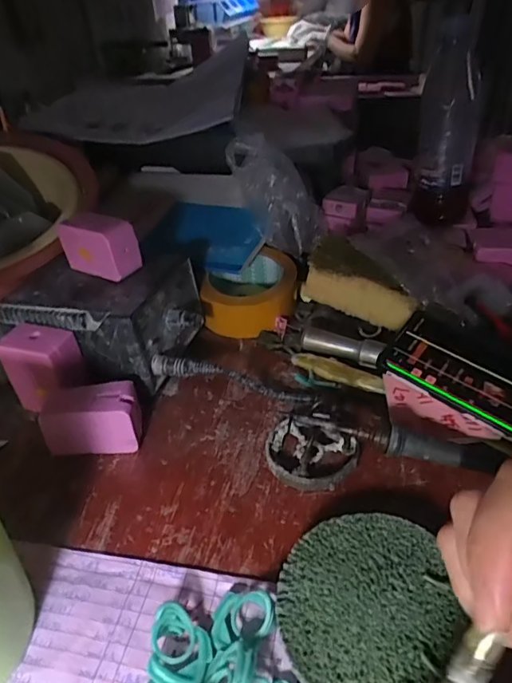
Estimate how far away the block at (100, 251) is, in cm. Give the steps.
Opposite edges: (61, 247), (139, 247)
Actual span ≈ 6.9 cm
Apparent span = 139 - 61 = 78 px
Focal length ≈ 490 px
Distance = focal length * actual span / apparent span = 490 * 6.9 / 78 = 43.3 cm
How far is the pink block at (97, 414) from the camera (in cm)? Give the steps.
Opposite edges: (38, 417), (142, 417)
Actual span ≈ 8.1 cm
Apparent span = 142 - 38 = 104 px
Distance = focal length * actual span / apparent span = 490 * 8.1 / 104 = 38.2 cm
